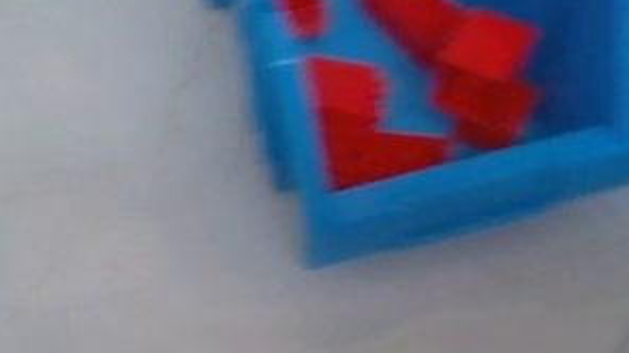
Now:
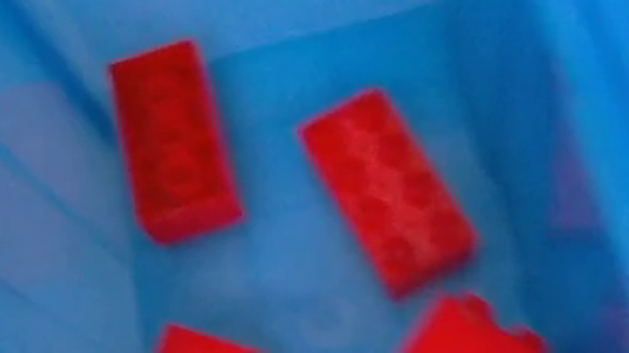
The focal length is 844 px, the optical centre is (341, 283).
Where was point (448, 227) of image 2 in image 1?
[460, 17]
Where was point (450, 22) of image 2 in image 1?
out of view
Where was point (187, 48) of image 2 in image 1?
out of view
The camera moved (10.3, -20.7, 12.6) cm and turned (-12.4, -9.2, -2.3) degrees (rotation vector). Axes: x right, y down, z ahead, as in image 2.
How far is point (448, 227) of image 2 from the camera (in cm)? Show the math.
In image 1: (460, 17)
Lens distortion: small
Without the rotation = (460, 17) rotated by (12.4, 9.2, 2.3) degrees = (640, -210)
Parallax in y = -210 - 227 = -437 px
Pixels from centre = -210 - 283 = -493 px
Depth = (focal length · move down - pixels from centre · move ahead) / parallax = (844 · (-20.7) - (-493) · 12.6) / (-437) = (-17470.8 - (-6211.8)) / (-437) = -11259 / (-437) = 25.8 cm
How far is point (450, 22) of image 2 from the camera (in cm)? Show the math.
In image 1: out of view, so can't triangulate
Depth by eye ≈ 28.2 cm
